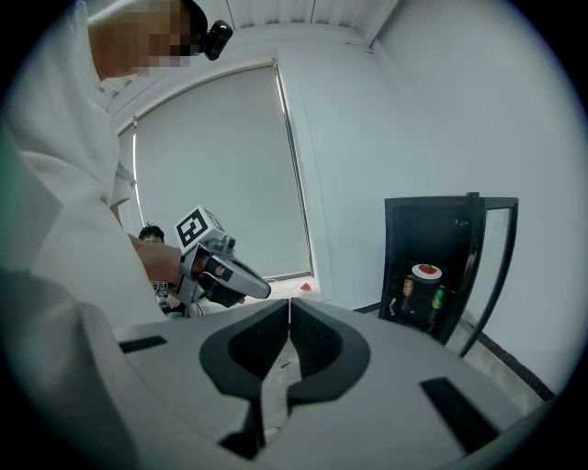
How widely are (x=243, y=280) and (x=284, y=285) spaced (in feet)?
3.529

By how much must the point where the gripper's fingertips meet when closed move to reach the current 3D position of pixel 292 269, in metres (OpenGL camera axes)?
(-0.005, -0.258, -1.049)

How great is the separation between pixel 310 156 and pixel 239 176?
54.7 cm

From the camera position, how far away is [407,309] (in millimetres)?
694

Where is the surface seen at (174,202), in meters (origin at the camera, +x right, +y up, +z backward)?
(-1.055, 0.269, -0.985)

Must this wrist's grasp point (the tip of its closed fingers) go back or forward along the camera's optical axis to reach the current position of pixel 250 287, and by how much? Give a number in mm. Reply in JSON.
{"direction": "forward", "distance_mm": 79}

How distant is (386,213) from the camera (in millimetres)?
579

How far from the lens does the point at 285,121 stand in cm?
91.1

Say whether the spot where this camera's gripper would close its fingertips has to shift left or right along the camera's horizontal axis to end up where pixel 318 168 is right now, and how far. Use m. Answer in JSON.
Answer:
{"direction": "right", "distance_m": 0.177}

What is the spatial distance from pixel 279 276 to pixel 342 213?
72.1cm

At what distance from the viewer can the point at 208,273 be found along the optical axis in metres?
0.186

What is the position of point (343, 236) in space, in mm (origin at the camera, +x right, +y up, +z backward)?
(367, -26, -1004)

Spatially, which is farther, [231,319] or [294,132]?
[294,132]

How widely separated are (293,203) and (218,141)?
798 millimetres

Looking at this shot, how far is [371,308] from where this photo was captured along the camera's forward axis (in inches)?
44.69

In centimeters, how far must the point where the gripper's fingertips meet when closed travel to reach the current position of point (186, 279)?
18.3

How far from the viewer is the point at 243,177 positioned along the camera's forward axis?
0.984 m

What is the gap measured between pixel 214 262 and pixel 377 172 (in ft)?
3.841

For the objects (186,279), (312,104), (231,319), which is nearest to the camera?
(231,319)

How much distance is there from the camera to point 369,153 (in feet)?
2.938

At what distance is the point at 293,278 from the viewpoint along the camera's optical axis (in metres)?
1.186

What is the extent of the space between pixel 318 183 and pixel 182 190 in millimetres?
1123

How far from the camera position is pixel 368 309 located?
1.135 metres

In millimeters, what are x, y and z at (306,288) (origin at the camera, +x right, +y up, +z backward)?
(104, -471, -1120)

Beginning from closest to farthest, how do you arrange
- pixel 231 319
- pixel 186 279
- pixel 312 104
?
pixel 231 319
pixel 186 279
pixel 312 104

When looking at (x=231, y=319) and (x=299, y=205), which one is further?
(x=299, y=205)
